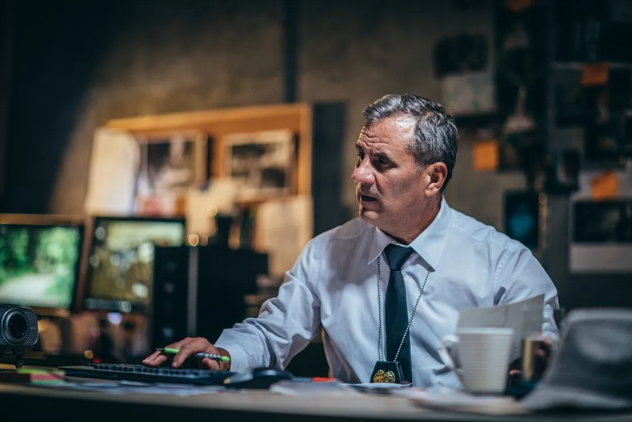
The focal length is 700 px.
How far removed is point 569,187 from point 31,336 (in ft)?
7.08

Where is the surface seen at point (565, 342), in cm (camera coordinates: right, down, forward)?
(35, 19, 99)

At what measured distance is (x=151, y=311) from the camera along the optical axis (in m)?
2.81

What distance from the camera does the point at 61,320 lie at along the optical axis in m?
3.26

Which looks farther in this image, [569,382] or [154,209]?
[154,209]

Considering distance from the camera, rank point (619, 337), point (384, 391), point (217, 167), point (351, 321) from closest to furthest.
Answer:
point (619, 337)
point (384, 391)
point (351, 321)
point (217, 167)

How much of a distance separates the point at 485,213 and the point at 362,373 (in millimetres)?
1403

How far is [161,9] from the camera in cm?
395

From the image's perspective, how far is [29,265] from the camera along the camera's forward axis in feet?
10.2

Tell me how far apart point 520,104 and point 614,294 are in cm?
87

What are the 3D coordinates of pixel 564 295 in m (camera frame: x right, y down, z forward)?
(1.01, 0.34, 2.84)

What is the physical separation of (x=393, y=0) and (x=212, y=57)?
3.45 feet

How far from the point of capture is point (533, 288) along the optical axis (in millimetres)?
1685

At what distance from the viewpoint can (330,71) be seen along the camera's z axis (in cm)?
342

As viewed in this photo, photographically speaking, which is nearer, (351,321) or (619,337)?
(619,337)

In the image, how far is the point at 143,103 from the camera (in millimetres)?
3966

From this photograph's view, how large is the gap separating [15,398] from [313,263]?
3.40 feet

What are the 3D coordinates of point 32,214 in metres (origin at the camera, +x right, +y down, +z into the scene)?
(-1.72, 0.02, 4.24)

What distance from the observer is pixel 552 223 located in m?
2.87

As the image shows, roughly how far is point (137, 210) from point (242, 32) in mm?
1126

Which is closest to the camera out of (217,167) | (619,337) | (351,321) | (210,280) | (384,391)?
(619,337)

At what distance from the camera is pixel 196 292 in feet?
8.95
